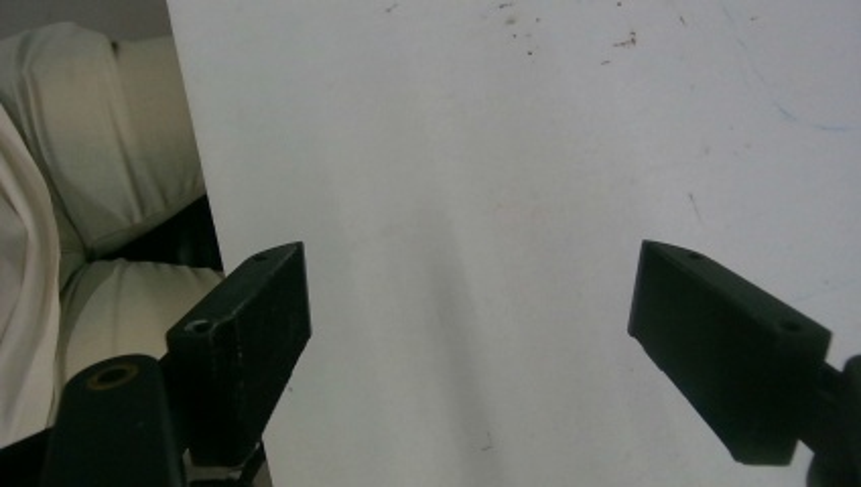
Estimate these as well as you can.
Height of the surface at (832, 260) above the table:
0.0 inches
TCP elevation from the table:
4.1 inches
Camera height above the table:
8.5 inches
